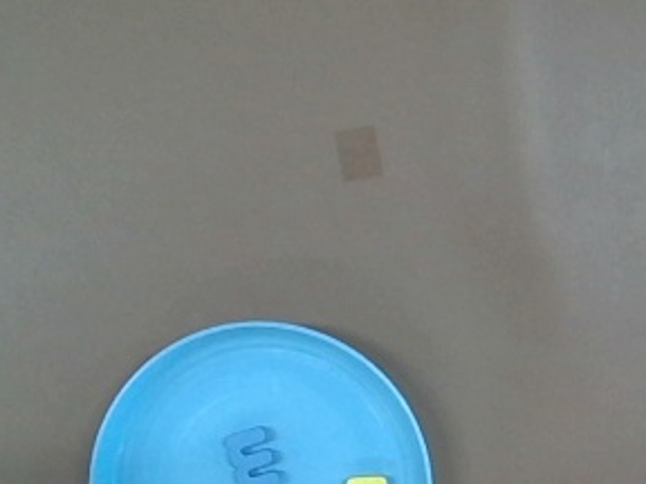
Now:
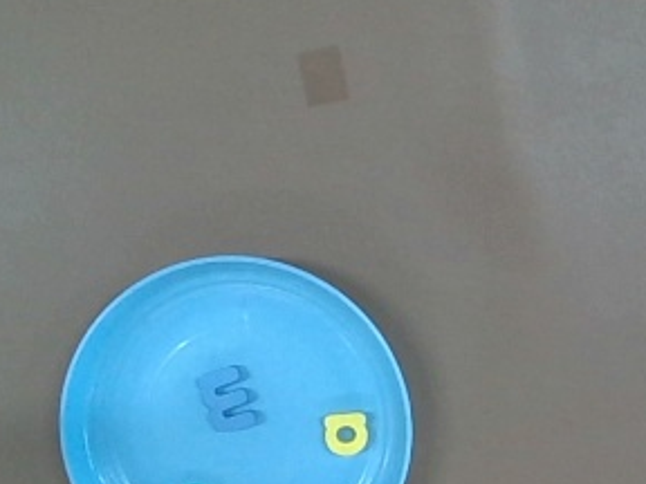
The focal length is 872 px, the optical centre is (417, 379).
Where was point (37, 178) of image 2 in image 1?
[80, 240]
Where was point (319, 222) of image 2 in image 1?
[349, 292]
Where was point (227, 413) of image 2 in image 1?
[252, 473]
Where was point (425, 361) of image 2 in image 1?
[446, 429]
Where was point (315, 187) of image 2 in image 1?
[346, 258]
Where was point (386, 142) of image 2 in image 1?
[417, 217]
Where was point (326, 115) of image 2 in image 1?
[360, 190]
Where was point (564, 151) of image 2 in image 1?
[586, 231]
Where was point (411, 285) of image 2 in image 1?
[435, 355]
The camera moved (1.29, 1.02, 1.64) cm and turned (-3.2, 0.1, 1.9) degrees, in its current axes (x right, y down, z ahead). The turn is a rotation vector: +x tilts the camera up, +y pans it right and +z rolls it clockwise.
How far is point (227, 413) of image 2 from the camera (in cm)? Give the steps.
Same point in image 1: (252, 473)
Lens distortion: small
Corrected for the turn = (252, 473) rotated by (3.2, -0.1, -1.9) degrees = (254, 429)
Disparity in x = 254 - 227 = 27 px
Pixels from centre = 254 - 417 = -163 px
Depth = (focal length * move right - pixels from centre * move ahead) / disparity = (872 * 1.29 - (-163) * 1.64) / 27 = (1124.88 - (-267.32)) / 27 = 1392.2 / 27 = 51.6 cm
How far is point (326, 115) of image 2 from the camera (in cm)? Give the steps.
Same point in image 1: (360, 190)
Lens distortion: small
Corrected for the turn = (360, 190) rotated by (3.2, -0.1, -1.9) degrees = (351, 140)
Disparity in x = 351 - 326 = 25 px
Pixels from centre = 351 - 417 = -66 px
Depth = (focal length * move right - pixels from centre * move ahead) / disparity = (872 * 1.29 - (-66) * 1.64) / 25 = (1124.88 - (-108.24)) / 25 = 1233.12 / 25 = 49.3 cm
